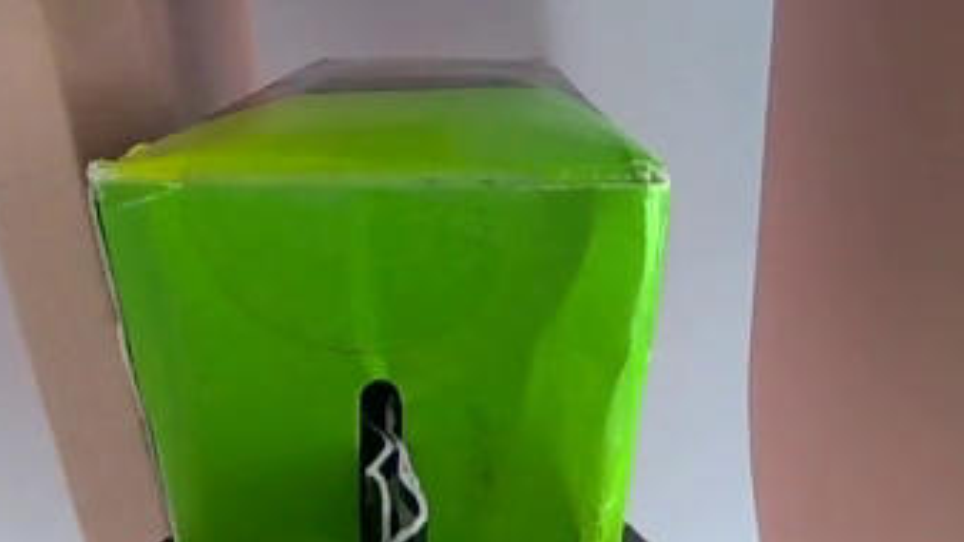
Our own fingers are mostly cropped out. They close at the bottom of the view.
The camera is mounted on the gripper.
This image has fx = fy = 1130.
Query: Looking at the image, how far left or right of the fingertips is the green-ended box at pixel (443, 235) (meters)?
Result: Right 0.004 m
